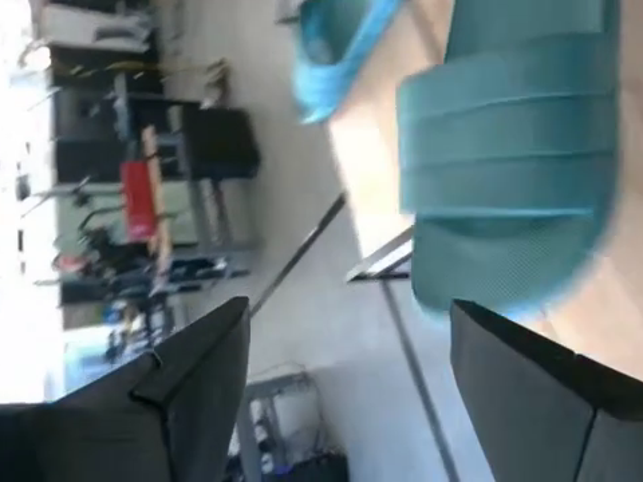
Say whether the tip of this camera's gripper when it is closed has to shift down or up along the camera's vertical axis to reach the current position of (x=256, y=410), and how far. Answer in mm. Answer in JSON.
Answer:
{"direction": "down", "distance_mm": 1222}

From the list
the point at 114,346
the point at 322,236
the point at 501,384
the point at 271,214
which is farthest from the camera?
the point at 114,346

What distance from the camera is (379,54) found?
475 mm

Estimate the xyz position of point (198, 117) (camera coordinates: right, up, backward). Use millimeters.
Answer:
(-1033, 1042, -3638)

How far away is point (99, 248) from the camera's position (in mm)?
3661

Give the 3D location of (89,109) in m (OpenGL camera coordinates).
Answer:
(-2.199, 1.248, -4.059)

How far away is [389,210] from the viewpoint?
48.1 cm

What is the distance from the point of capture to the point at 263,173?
362.6 centimetres

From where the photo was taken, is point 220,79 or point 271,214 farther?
point 220,79

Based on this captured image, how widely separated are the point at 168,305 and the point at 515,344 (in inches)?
247.19

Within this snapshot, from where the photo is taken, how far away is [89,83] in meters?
4.140

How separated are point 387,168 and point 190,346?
426 millimetres

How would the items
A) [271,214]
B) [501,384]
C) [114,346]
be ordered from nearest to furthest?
[501,384], [271,214], [114,346]

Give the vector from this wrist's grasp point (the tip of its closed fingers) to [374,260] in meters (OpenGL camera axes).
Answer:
(0.052, -0.003, -0.398)

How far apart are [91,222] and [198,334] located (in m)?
4.199

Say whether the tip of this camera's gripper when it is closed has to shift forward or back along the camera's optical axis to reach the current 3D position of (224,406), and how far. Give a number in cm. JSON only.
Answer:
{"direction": "back", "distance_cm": 2.8}

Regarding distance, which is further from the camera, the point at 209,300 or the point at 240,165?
the point at 209,300

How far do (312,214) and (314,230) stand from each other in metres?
0.108

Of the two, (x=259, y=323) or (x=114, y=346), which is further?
(x=114, y=346)

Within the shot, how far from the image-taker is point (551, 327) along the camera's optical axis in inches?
18.93

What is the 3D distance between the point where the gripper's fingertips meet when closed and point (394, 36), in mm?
417

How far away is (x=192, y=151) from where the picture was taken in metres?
3.474

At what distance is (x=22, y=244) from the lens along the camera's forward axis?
3662 mm

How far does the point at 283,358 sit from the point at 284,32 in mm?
2475

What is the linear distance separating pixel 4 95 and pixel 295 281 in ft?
12.191

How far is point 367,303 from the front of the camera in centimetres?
238.6

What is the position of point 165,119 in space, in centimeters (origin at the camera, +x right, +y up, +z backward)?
(-149.5, 116.0, -413.0)
